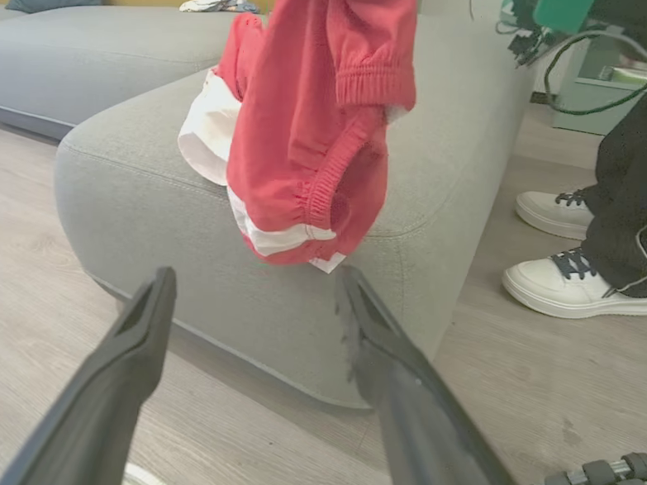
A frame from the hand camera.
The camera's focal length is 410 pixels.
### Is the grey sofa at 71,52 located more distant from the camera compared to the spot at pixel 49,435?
yes

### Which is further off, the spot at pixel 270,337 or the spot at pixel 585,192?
spot at pixel 585,192

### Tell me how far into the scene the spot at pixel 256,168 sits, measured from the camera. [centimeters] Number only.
26.3

